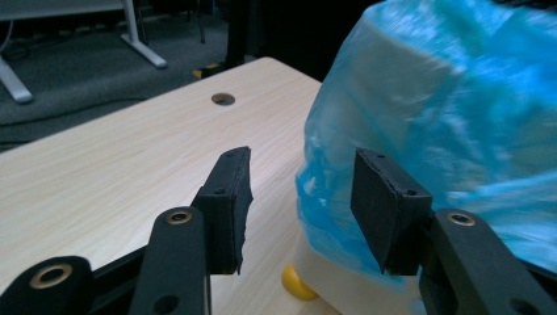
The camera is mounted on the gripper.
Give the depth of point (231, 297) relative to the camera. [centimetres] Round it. 31
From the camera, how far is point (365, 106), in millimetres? 127
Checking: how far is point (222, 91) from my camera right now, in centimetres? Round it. 62
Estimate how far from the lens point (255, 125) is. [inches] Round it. 22
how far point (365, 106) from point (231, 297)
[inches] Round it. 11
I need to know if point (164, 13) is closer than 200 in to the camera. Yes.
